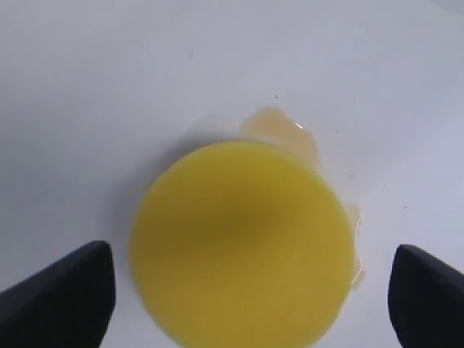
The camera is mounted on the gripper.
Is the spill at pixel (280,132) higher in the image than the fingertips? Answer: yes
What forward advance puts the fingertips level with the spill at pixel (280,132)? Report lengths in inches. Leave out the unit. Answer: 3.7
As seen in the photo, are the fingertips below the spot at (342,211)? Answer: yes
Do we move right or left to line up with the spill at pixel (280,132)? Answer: right
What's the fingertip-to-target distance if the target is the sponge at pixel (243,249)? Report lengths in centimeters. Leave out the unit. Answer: 5.5
